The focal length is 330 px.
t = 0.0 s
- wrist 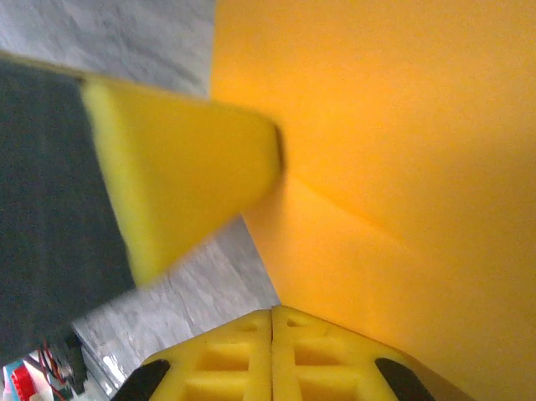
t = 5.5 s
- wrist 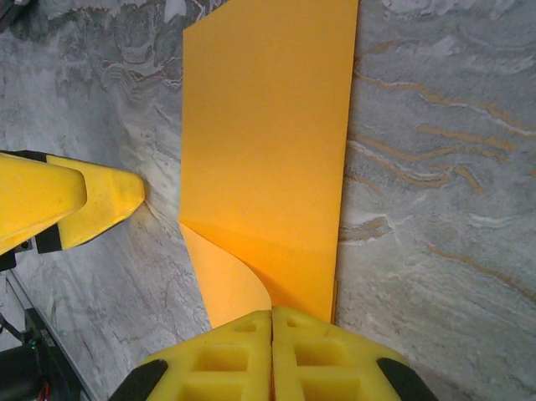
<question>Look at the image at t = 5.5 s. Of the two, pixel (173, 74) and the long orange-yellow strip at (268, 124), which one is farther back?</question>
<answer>pixel (173, 74)</answer>
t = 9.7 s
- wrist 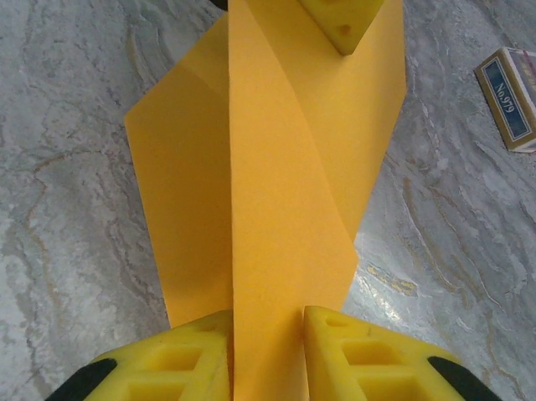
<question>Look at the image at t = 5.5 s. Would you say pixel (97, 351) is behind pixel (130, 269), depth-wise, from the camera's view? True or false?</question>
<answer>true</answer>
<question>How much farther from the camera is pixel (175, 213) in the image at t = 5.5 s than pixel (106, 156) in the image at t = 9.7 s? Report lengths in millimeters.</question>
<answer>66</answer>
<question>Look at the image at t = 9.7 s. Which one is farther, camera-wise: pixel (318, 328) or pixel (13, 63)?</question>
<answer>pixel (13, 63)</answer>
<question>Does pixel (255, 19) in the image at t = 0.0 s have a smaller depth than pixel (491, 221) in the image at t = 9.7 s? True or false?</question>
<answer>true</answer>
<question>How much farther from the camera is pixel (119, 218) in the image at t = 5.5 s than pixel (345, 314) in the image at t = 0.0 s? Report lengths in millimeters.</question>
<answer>117</answer>
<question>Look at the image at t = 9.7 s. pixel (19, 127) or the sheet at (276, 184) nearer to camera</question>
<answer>sheet at (276, 184)</answer>
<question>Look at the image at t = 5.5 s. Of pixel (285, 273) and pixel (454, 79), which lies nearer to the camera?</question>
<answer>pixel (454, 79)</answer>
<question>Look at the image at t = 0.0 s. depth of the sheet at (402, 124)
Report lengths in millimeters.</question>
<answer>58</answer>
